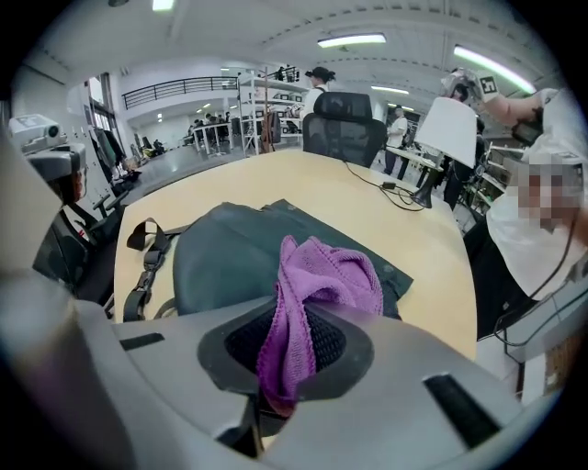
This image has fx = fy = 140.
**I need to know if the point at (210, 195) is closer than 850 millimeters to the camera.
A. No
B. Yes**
B

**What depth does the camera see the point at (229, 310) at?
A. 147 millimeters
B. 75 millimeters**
B

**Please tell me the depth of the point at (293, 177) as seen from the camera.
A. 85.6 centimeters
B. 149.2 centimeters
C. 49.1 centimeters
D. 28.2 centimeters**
C

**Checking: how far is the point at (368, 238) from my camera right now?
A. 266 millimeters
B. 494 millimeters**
A

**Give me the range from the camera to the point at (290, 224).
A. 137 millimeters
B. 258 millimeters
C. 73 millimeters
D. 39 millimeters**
B

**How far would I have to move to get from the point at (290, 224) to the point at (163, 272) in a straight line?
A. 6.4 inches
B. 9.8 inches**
B

